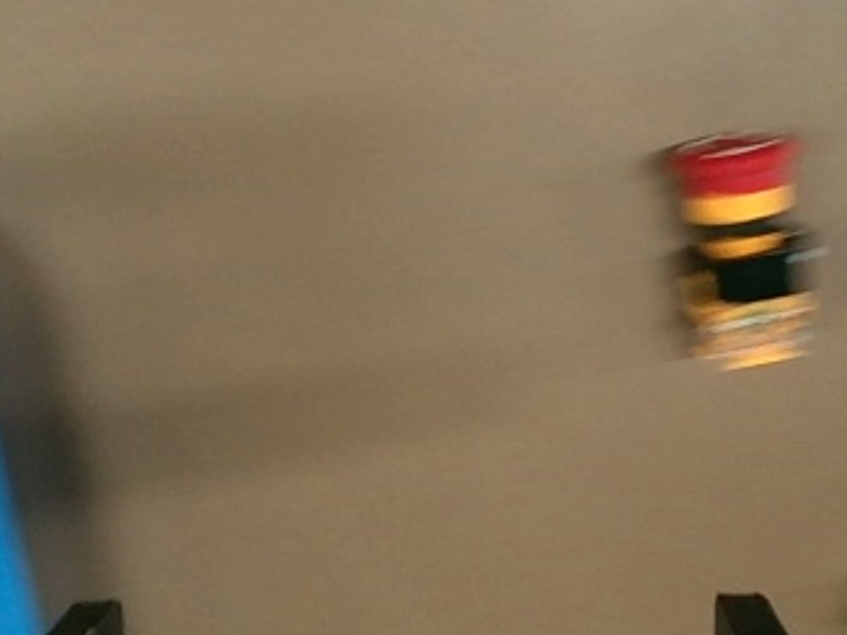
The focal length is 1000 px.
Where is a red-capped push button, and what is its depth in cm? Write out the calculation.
Pixel: (739, 251)
Edge pixels: (725, 135), (755, 365)
Apparent size = sqrt((755 - 725)^2 + (365 - 135)^2) = 232 px
Actual size ≈ 8.0 cm
Distance = focal length * actual size / apparent size = 1000 * 8.0 / 232 = 34.5 cm
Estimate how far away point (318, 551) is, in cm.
37.7
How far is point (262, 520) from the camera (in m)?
0.372
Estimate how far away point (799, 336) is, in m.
0.375
